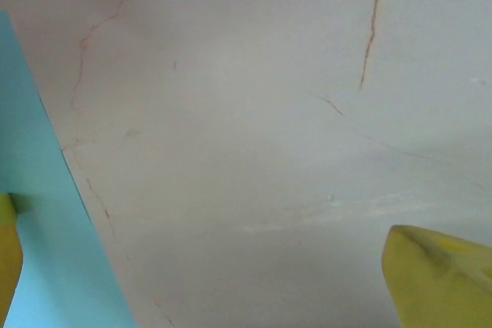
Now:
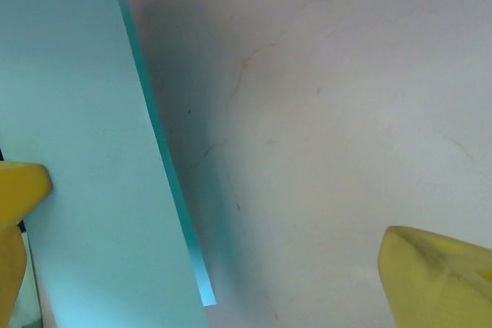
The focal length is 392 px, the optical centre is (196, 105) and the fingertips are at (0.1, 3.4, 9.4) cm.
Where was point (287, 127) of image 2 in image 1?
[147, 113]
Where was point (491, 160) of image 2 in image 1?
[361, 113]
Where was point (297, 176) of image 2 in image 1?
[167, 165]
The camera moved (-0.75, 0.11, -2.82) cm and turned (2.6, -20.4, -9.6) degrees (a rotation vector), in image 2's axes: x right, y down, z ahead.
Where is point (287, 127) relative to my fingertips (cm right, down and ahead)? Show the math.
Match in image 1: (147, 113)
Lens distortion: small
With the camera's turn undone = (147, 113) rotated by (-2.6, 20.4, 9.6) degrees = (286, 135)
Disparity in y = 135 - 127 = 8 px, too small to triangulate
Depth by eye: about 17.3 cm
Right of the camera = (x - centre x) * depth / focal length = (287 - 196) * 17.3 / 392 = 4.0 cm
Down from the camera = (y - centre y) * depth / focal length = (127 - 105) * 17.3 / 392 = 1.0 cm
Offset = (right, down, depth) - fingertips = (4.0, 1.0, 17.3) - (0.1, 3.4, 9.4) = (3.9, -2.4, 7.9) cm
Between the fingers? no
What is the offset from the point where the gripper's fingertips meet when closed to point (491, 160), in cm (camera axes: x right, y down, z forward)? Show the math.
Match in image 1: (361, 113)
Lens distortion: small
With the camera's turn undone = (361, 113) rotated by (-2.6, 20.4, 9.6) degrees = (558, 184)
Disparity in x = 558 - 491 = 67 px
Pixels from centre = 558 - 196 = 362 px
Depth = (focal length * move right - pixels from centre * move ahead) / disparity = (392 * (-0.75) - 362 * (-2.82)) / 67 = (-294 - (-1020.84)) / 67 = 726.84 / 67 = 10.8 cm
Right of the camera = (x - centre x) * depth / focal length = (491 - 196) * 10.8 / 392 = 8.1 cm
Down from the camera = (y - centre y) * depth / focal length = (160 - 105) * 10.8 / 392 = 1.5 cm
Offset = (right, down, depth) - fingertips = (8.1, 1.5, 10.8) - (0.1, 3.4, 9.4) = (8.0, -1.9, 1.4) cm
Between the fingers? no
